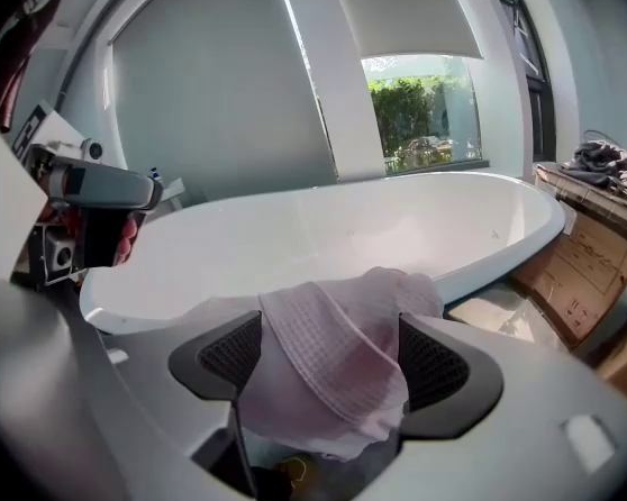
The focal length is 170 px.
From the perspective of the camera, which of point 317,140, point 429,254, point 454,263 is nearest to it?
point 454,263

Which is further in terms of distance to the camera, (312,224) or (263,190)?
(263,190)

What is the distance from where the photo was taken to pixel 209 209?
2.170 ft

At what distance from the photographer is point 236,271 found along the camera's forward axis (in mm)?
715

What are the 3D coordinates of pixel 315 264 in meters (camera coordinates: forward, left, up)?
(0.775, -0.007, -0.064)

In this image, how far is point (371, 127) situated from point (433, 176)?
0.316 meters

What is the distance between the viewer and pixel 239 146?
78.3cm

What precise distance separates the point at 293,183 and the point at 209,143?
1.807ft

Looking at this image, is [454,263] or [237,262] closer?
[454,263]

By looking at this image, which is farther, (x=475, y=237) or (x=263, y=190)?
(x=263, y=190)

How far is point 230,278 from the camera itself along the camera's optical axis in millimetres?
701

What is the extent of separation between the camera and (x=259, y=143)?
2.518ft

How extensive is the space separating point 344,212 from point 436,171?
67.3 cm

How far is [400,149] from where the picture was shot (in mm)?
852

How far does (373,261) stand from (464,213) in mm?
423

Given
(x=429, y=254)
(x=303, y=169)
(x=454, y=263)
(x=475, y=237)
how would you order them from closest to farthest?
(x=475, y=237), (x=454, y=263), (x=429, y=254), (x=303, y=169)

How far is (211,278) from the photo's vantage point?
666 millimetres

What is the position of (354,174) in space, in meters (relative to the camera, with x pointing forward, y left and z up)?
(0.650, -0.168, 0.314)

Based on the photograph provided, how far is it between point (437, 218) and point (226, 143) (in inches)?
43.18

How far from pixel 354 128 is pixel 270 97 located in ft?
1.560

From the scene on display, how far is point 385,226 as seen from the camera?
0.670 m

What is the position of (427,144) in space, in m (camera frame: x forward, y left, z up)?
(0.803, -0.701, 0.653)

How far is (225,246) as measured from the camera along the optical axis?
0.698 meters
